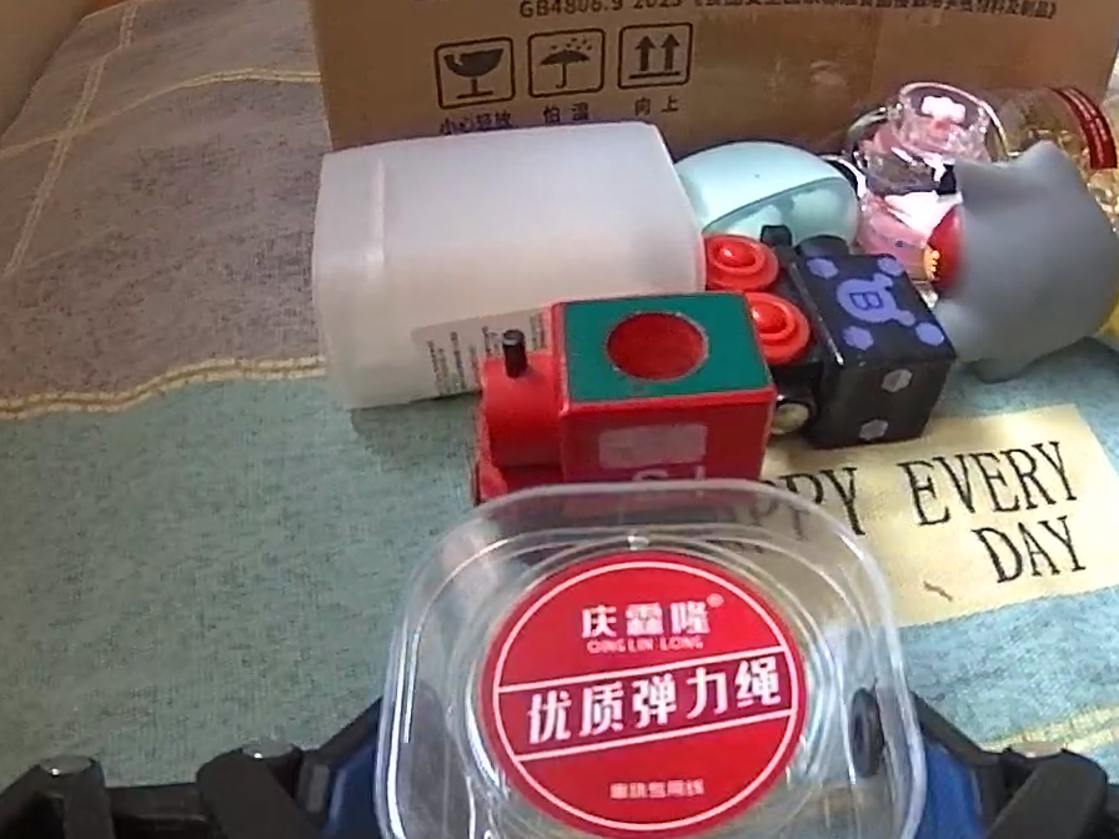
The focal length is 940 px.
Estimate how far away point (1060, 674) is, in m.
0.174
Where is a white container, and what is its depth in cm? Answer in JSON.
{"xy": [491, 257], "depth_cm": 18.9}
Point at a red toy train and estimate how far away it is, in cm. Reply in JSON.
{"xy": [628, 395], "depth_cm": 15.2}
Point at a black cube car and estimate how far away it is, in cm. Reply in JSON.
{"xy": [866, 357], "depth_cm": 18.9}
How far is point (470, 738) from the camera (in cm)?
11.6
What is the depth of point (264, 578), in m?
0.180
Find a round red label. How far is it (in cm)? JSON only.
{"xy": [647, 707], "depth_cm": 11.8}
